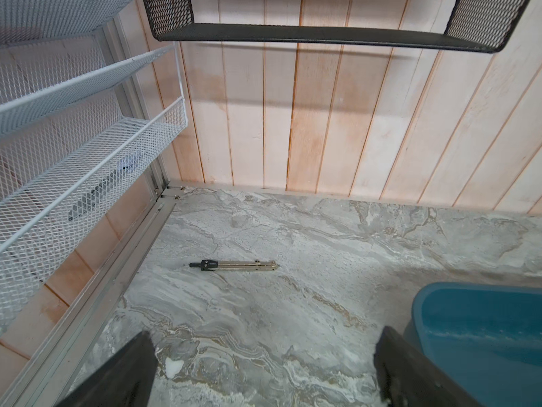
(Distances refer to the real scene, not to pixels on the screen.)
**I'd like to know the distance between the point at (444,228) and the point at (208,365).**
0.413 m

**Is the gap between the camera and the point at (208,365) smaller than 0.55 m?**
yep

**Where along the depth axis is the point at (537,251), counting from the camera?**
0.362 m

**What distance is there between the point at (537,251) and the point at (426,137)?**
0.234 m

**Range to the point at (450,92)?**
0.355 m

**camera to the point at (514,86) distance pls**
0.343 m

